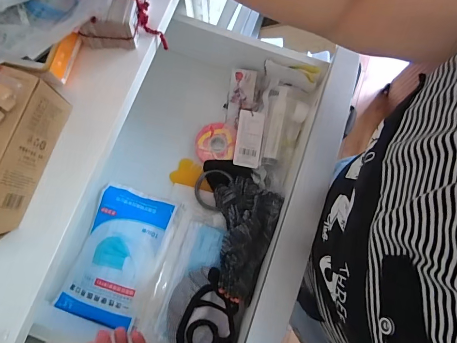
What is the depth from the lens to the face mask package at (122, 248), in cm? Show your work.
Edge pixels: (145, 195), (91, 320)
Physical size across the view: about 22.0 cm
Size in the image = sqrt((145 - 91)^2 + (320 - 195)^2) = 136 px
Focal length: about 320 px
Distance from the camera = focal length * physical size / size in the image = 320 * 22.0 / 136 = 51.8 cm
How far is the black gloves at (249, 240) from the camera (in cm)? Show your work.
Edge pixels: (255, 183), (221, 293)
Physical size across the view: about 17.6 cm
Size in the image = sqrt((255 - 221)^2 + (293 - 183)^2) = 115 px
Distance from the camera = focal length * physical size / size in the image = 320 * 17.6 / 115 = 49.0 cm
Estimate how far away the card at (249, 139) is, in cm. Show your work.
Edge pixels: (252, 111), (245, 167)
Physical size across the view: about 9.8 cm
Size in the image = sqrt((252 - 245)^2 + (167 - 111)^2) = 56 px
Distance from the camera = focal length * physical size / size in the image = 320 * 9.8 / 56 = 56.0 cm
